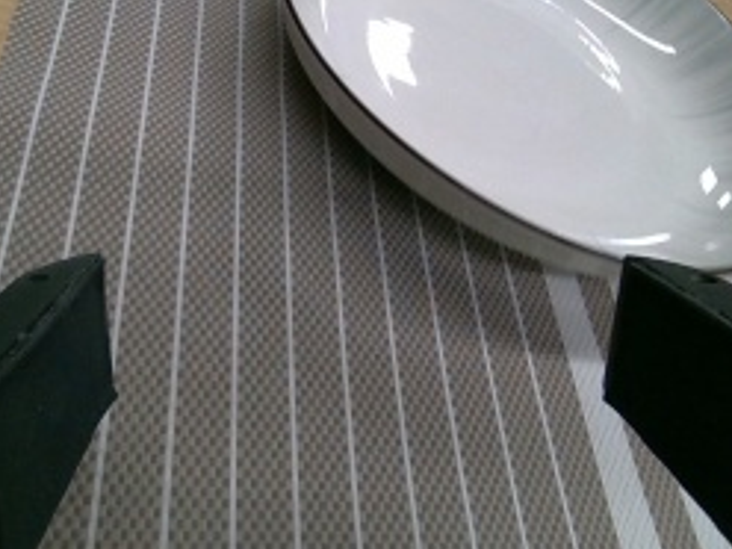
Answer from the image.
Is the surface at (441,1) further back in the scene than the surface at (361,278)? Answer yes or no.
Yes.
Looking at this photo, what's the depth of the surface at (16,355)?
Roughly 2.5 in.
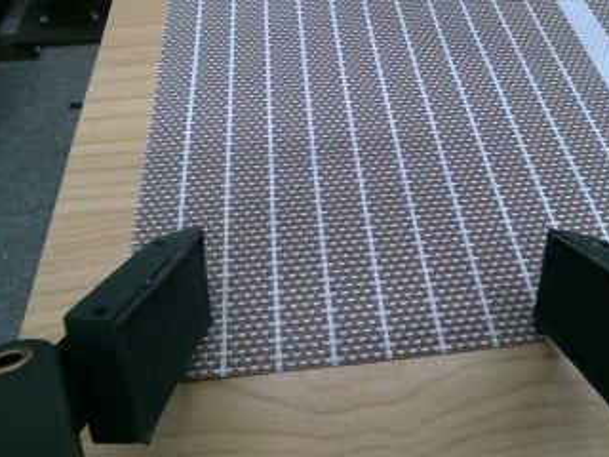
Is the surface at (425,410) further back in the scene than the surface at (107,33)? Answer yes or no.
No.
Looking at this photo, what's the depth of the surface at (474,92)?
Roughly 5.2 in.
